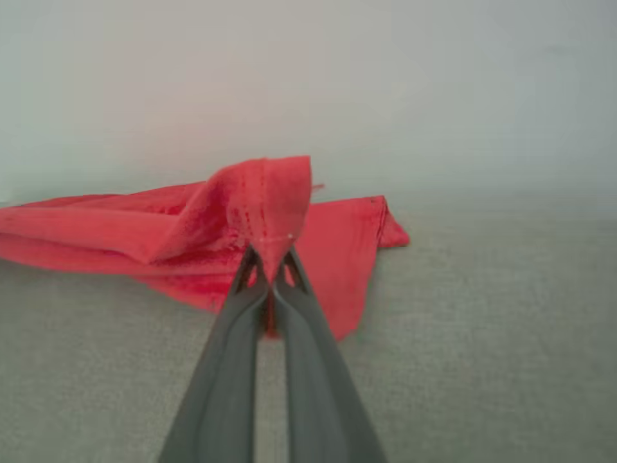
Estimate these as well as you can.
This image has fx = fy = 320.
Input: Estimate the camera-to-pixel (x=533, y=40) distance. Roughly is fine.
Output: About 0.31 m.
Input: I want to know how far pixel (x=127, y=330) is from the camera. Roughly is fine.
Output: 0.22 m, roughly.
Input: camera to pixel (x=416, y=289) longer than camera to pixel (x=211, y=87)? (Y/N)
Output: N.
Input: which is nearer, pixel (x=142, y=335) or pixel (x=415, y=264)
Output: It looks like pixel (x=142, y=335) is nearer.
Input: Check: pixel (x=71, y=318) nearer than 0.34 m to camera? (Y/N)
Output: Y.
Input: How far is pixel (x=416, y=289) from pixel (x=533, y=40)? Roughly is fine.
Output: Best guess: 0.27 m.
